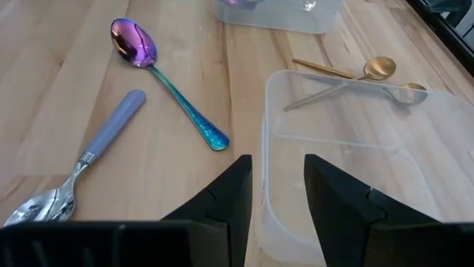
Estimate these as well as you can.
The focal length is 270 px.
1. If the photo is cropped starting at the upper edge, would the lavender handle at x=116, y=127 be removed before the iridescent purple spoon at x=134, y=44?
no
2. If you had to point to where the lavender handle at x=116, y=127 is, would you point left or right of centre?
left
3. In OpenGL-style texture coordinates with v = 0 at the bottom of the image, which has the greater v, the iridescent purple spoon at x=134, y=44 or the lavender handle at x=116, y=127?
the iridescent purple spoon
